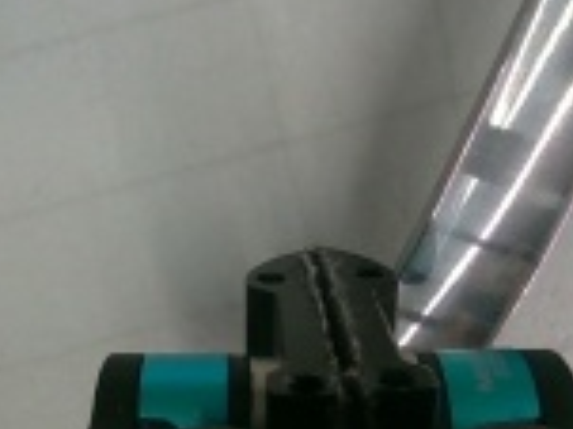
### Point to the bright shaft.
(544,104)

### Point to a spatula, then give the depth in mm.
I don't see the spatula anywhere in the frame.

